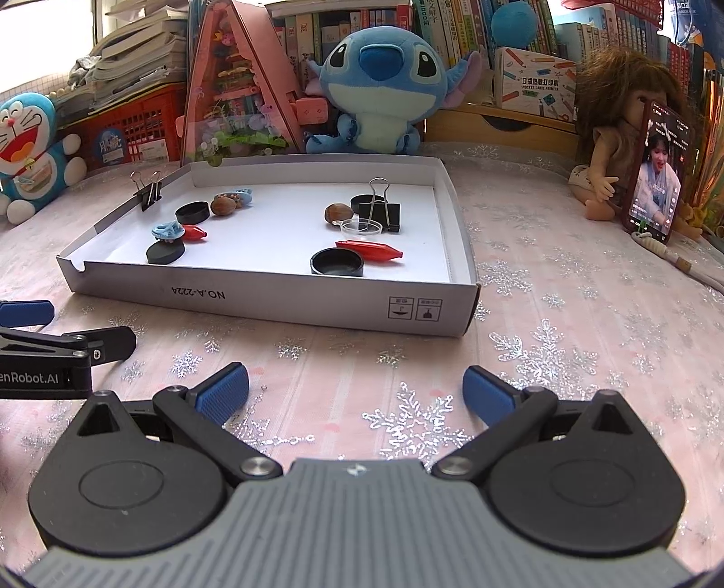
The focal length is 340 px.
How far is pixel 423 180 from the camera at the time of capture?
0.342 m

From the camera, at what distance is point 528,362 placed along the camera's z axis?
0.160 m

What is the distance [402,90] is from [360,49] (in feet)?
0.216

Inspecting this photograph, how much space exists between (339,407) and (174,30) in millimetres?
581

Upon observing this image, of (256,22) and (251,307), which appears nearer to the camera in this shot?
(251,307)

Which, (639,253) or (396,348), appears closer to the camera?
(396,348)

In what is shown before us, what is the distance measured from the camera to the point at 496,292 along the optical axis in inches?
8.13

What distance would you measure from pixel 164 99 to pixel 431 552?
23.65 inches

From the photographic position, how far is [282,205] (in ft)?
1.013

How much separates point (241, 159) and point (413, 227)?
8.80 inches

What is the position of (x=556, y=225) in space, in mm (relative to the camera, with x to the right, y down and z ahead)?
(195, -62, 287)

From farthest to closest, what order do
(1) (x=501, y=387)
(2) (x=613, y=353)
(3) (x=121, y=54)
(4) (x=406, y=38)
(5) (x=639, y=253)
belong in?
(3) (x=121, y=54) > (4) (x=406, y=38) > (5) (x=639, y=253) > (2) (x=613, y=353) > (1) (x=501, y=387)

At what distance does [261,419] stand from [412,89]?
337 mm

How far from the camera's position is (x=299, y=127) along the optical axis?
0.380 m

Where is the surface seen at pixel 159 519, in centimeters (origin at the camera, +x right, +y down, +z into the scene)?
(-3.2, 3.7, 3.7)

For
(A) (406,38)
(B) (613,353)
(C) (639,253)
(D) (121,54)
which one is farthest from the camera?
(D) (121,54)

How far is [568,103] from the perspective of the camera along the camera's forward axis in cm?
36.4

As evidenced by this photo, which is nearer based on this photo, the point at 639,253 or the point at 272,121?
the point at 639,253

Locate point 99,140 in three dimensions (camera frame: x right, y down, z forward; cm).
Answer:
(-50.8, -29.0, 46.5)

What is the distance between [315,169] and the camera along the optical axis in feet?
1.153

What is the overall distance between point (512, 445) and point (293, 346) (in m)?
0.128

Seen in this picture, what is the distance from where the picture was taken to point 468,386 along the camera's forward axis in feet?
0.444

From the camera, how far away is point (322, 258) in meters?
0.219
